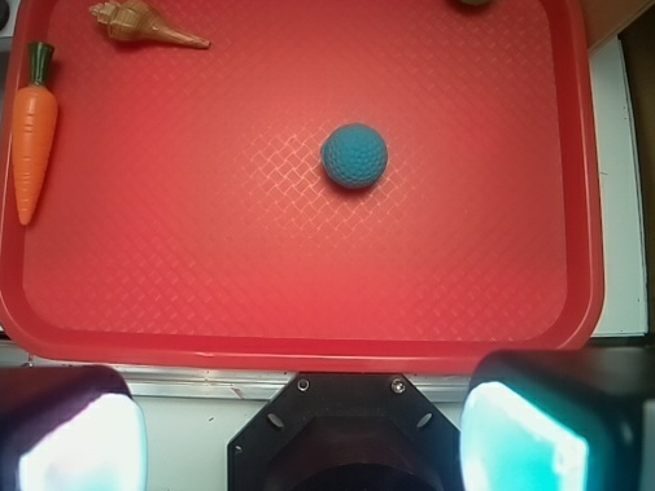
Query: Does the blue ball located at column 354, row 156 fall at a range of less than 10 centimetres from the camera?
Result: no
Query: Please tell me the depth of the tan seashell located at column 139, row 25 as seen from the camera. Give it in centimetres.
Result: 28.3
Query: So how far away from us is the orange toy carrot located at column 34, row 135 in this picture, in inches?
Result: 10.5
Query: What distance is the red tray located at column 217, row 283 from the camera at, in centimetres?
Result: 28.4
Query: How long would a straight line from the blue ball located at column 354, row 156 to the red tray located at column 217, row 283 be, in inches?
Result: 4.8
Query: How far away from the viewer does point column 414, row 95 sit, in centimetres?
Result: 30.5
